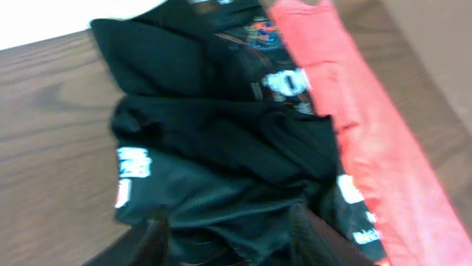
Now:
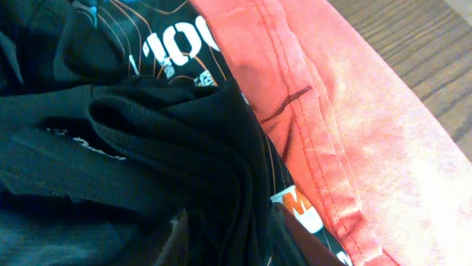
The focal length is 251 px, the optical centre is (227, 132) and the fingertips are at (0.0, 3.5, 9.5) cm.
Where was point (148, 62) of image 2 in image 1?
[265, 89]
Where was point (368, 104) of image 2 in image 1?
[387, 138]
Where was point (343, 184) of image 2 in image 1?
[370, 180]
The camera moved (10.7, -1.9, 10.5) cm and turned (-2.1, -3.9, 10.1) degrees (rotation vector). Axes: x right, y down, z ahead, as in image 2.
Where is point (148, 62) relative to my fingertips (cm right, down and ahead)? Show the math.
Match in image 1: (265, 89)
Lens distortion: small
Corrected for the turn = (265, 89) rotated by (2.1, 3.9, -10.1) degrees = (274, 71)
Shift in x = 274 - 148 = 126 px
Pixels from centre = 274 - 227 = 47 px
Depth = (focal length * move right - pixels from centre * move ahead) / shift = (251 * 10.7 - 47 * 10.5) / 126 = (2685.7 - 493.5) / 126 = 2192.2 / 126 = 17.4 cm
Right of the camera = (x - centre x) * depth / focal length = (148 - 227) * 17.4 / 251 = -5.5 cm
Down from the camera = (y - centre y) * depth / focal length = (62 - 132) * 17.4 / 251 = -4.9 cm
From the fingertips = (right, down, depth) - fingertips = (-5.5, -4.9, 17.4) - (0.0, 3.5, 9.5) = (-5.5, -8.4, 7.9) cm
Between the fingers? no
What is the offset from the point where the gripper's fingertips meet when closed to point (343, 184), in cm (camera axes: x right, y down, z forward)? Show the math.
Match in image 1: (370, 180)
Lens distortion: small
Corrected for the turn = (370, 180) rotated by (2.1, 3.9, -10.1) degrees = (399, 144)
Shift in x = 399 - 343 = 56 px
Pixels from centre = 399 - 227 = 172 px
Depth = (focal length * move right - pixels from centre * move ahead) / shift = (251 * 10.7 - 172 * 10.5) / 56 = (2685.7 - 1806) / 56 = 879.7 / 56 = 15.7 cm
Right of the camera = (x - centre x) * depth / focal length = (343 - 227) * 15.7 / 251 = 7.3 cm
Down from the camera = (y - centre y) * depth / focal length = (184 - 132) * 15.7 / 251 = 3.3 cm
From the fingertips = (right, down, depth) - fingertips = (7.3, 3.3, 15.7) - (0.0, 3.5, 9.5) = (7.3, -0.2, 6.2) cm
Between the fingers? no
